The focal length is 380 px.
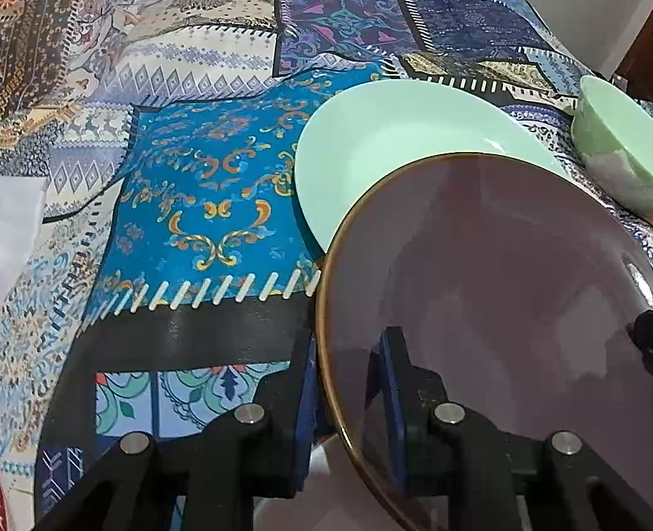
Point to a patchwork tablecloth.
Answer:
(203,191)

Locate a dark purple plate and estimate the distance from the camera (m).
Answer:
[496, 290], 0.152 m

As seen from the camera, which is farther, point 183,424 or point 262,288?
point 262,288

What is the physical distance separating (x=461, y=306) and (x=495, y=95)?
0.206 meters

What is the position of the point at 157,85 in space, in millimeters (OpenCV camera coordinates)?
(-173, -177, 329)

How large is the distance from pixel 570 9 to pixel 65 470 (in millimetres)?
2274

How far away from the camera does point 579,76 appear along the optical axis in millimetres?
412

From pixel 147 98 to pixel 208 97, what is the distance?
0.065m

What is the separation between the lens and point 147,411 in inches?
5.29

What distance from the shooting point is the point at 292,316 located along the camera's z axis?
0.158 m

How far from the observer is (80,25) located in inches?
18.43

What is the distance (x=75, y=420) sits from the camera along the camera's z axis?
0.130m

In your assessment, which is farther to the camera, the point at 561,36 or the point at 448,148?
the point at 561,36

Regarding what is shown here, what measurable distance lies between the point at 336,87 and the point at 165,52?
21.6 cm

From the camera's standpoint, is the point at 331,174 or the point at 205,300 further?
the point at 331,174

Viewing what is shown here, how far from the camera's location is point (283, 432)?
7.8 cm

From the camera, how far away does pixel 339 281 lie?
13.1 cm

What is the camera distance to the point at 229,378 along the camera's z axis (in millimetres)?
142

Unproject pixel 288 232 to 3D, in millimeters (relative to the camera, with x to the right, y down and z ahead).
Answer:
(-18, -15, 178)
